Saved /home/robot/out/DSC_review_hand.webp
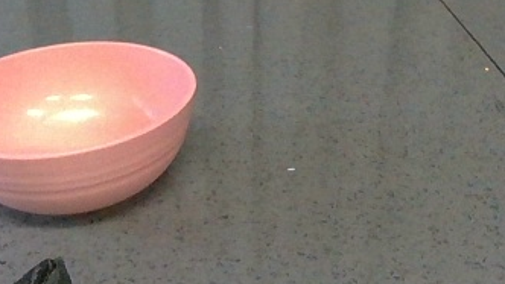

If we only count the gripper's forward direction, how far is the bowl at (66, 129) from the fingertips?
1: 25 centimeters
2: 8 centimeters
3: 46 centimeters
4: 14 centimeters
1
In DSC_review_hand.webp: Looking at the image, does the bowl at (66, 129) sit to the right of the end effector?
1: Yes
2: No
2
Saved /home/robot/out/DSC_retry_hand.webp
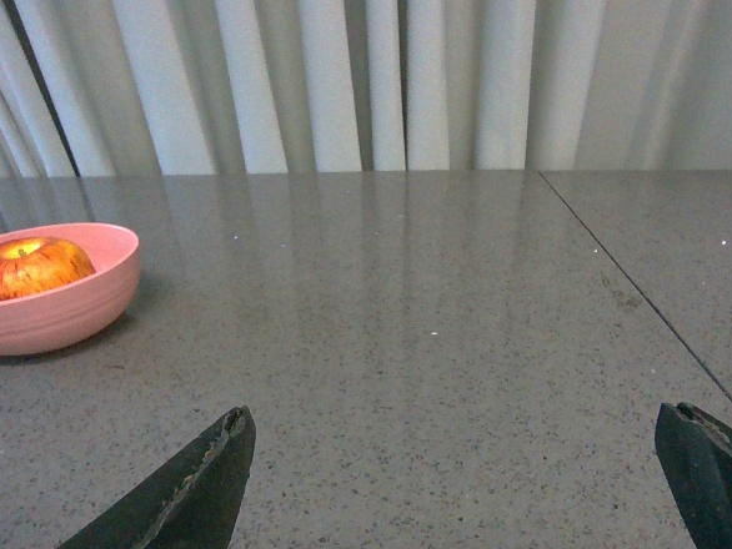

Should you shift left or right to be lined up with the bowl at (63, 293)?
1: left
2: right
1
